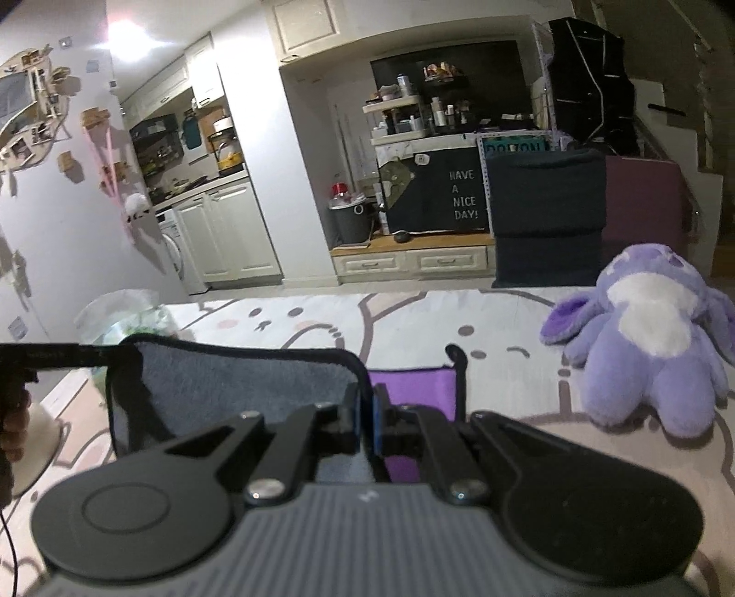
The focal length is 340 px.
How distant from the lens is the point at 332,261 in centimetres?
228.1

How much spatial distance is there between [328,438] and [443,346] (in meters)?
0.30

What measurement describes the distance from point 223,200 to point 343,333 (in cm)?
227.7

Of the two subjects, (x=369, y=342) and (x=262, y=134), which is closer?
(x=369, y=342)

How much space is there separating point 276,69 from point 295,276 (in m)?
1.46

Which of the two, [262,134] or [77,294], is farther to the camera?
[262,134]

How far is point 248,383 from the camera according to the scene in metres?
0.18

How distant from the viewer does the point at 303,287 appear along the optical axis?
8.047 feet

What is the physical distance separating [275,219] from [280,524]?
92.89 inches

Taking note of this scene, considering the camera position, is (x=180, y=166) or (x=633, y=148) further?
(x=180, y=166)

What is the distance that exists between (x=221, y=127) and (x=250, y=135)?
1.045 ft

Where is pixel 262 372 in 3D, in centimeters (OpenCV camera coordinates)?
(-5.7, 3.4, 18.0)

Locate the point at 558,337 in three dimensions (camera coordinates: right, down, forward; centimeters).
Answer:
(20.3, 2.7, 32.4)

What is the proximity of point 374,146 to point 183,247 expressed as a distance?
1.90m

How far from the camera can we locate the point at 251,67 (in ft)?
5.31

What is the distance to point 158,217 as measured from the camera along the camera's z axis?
2583 mm

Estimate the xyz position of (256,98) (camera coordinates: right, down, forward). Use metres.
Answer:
(-0.688, -1.321, 1.742)

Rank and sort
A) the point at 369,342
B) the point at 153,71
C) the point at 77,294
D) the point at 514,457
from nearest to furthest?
the point at 514,457
the point at 369,342
the point at 77,294
the point at 153,71

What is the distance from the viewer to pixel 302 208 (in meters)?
2.12

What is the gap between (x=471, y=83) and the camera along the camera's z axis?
1.72 m

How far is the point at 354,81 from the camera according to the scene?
194.9cm

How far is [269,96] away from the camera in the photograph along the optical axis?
67.65 inches

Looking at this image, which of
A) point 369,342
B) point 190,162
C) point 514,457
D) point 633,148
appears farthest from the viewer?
point 190,162
